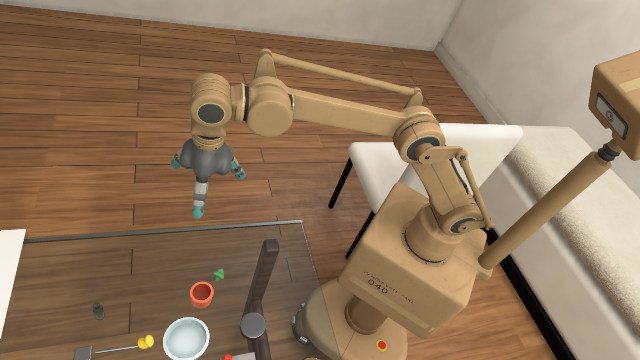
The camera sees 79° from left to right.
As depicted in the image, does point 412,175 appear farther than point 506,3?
No

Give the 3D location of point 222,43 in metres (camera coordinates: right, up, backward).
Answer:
(-0.828, 1.159, -3.315)

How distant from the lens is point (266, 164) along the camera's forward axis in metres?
2.523

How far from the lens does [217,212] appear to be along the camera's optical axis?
2.184 meters

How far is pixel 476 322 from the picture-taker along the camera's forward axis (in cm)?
215.0

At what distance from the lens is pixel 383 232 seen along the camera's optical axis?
1224 millimetres

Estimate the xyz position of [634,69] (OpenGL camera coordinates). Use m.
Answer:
(0.614, 0.216, -0.762)

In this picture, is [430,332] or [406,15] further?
[406,15]

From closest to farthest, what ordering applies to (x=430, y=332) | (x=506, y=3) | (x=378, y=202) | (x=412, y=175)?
(x=430, y=332), (x=412, y=175), (x=378, y=202), (x=506, y=3)

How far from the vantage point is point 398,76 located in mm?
3727

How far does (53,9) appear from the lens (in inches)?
118.55

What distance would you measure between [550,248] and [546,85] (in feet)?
5.027

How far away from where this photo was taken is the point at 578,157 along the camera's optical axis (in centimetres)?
237.9

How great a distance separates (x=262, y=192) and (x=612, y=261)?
1840 millimetres

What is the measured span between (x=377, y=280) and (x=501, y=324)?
1.342m

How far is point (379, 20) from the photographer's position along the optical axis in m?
3.826

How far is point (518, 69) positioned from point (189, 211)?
2.877 m

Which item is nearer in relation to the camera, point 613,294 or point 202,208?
point 202,208

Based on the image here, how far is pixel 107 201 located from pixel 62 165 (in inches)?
13.81

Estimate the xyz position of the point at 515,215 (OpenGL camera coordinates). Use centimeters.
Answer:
(117.7, -21.4, -235.0)

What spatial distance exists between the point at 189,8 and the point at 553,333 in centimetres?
347.4

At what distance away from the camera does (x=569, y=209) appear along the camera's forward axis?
6.724 feet

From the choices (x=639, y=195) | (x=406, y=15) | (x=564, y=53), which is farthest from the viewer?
(x=406, y=15)
